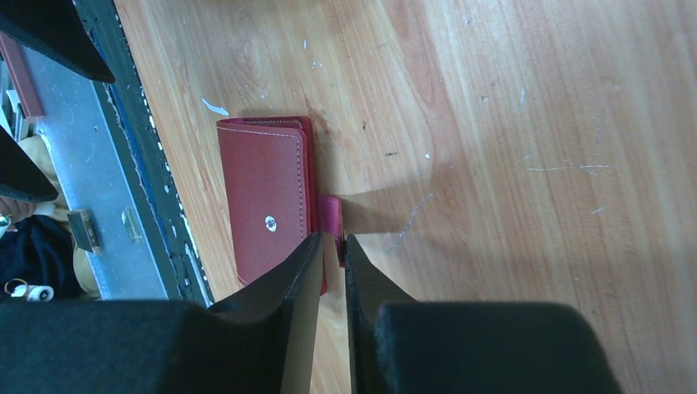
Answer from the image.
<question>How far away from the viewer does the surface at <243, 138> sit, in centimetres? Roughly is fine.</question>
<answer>Around 19cm</answer>
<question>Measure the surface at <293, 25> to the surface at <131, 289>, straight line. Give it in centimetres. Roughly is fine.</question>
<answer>Around 51cm</answer>
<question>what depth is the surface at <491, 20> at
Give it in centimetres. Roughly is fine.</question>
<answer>Around 11cm</answer>
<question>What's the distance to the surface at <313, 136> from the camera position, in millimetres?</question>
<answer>Around 181mm</answer>
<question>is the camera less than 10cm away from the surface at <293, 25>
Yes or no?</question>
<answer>No</answer>
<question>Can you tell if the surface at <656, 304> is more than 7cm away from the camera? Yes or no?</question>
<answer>Yes</answer>
